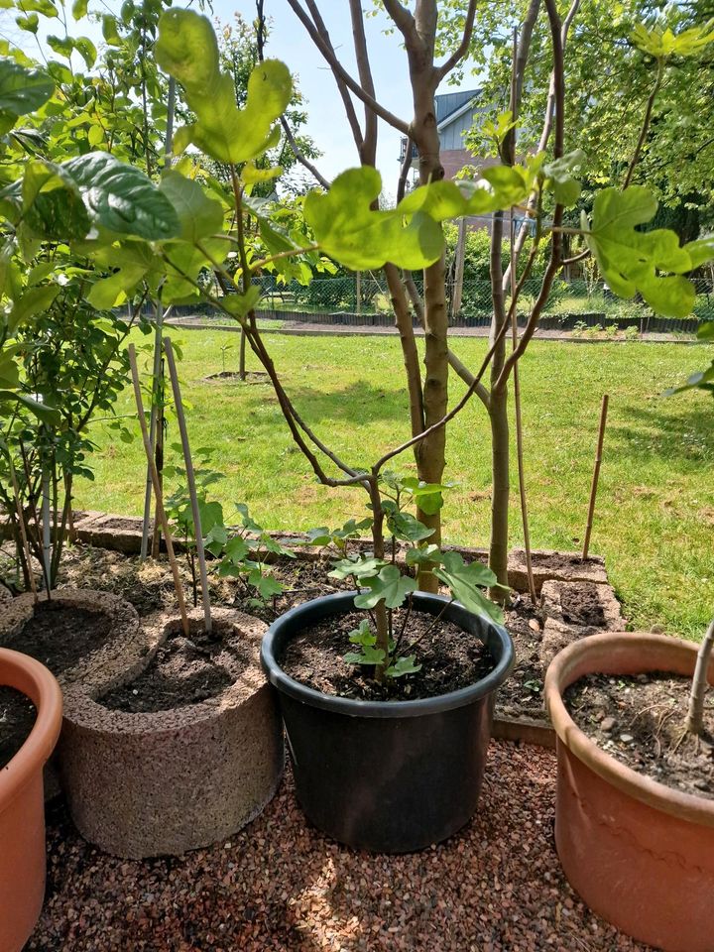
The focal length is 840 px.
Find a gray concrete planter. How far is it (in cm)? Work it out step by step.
Location: (174, 760)
Endpoints: (74, 819), (273, 702)
Apparent size = sqrt((273 - 74)^2 + (819 - 702)^2) = 231 px
True size ≈ 37.8 cm
Distance from the camera = focal length * true size / apparent size = 840 * 37.8 / 231 = 137.5 cm
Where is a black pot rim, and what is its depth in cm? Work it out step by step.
Location: (382, 707)
Endpoints: (261, 655), (511, 667)
Apparent size = sqrt((511 - 261)^2 + (667 - 655)^2) = 250 px
True size ≈ 40.2 cm
Distance from the camera = focal length * true size / apparent size = 840 * 40.2 / 250 = 135.1 cm
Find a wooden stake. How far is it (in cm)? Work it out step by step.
Location: (518, 377)
Endpoints: (514, 28), (534, 607)
Apparent size = sqrt((534 - 514)^2 + (607 - 28)^2) = 579 px
True size ≈ 125.8 cm
Distance from the camera = focal length * true size / apparent size = 840 * 125.8 / 579 = 182.5 cm
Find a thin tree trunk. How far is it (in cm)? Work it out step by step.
Location: (497, 417)
Endpoints: (497, 212), (500, 599)
Apparent size = sqrt((500 - 497)^2 + (599 - 212)^2) = 387 px
True size ≈ 86.0 cm
Distance from the camera = focal length * true size / apparent size = 840 * 86.0 / 387 = 186.7 cm
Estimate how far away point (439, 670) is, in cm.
145.3
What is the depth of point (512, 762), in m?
1.585
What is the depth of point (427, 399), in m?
1.656
